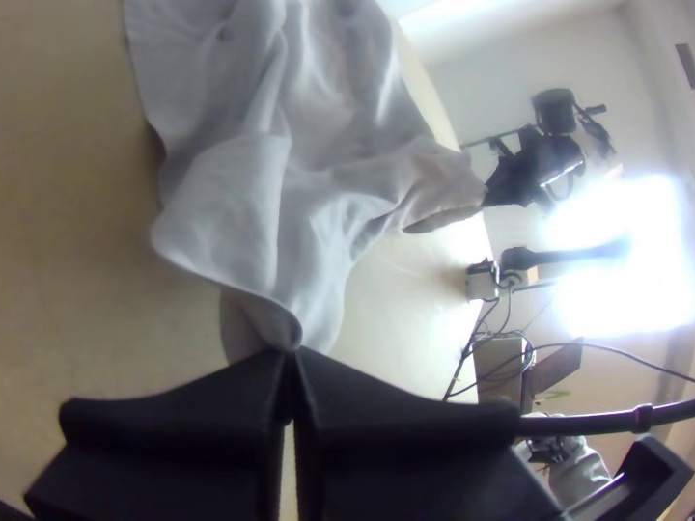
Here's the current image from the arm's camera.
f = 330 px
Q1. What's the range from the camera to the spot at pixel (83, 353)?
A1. Looking through the camera, the spot at pixel (83, 353) is about 0.142 m away.

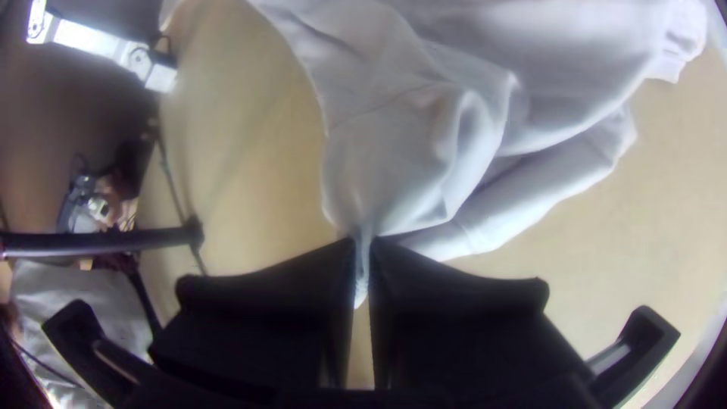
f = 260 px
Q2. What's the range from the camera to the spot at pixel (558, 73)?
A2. Looking through the camera, the spot at pixel (558, 73) is about 0.157 m away.

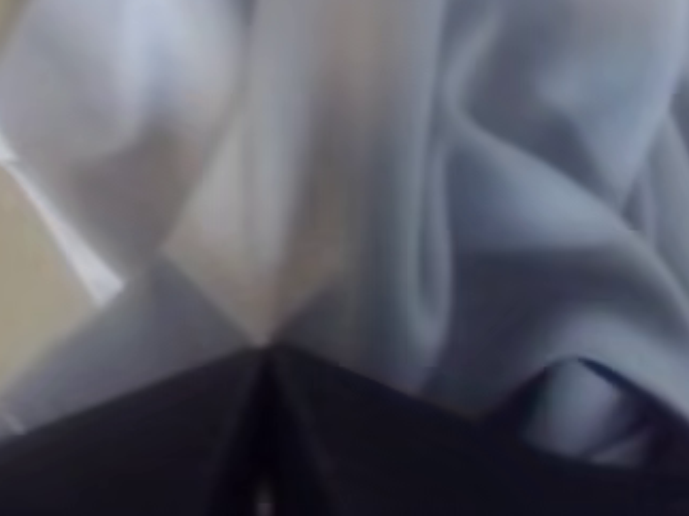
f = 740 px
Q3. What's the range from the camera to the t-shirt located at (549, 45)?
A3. Looking through the camera, the t-shirt located at (549, 45) is about 0.153 m away.

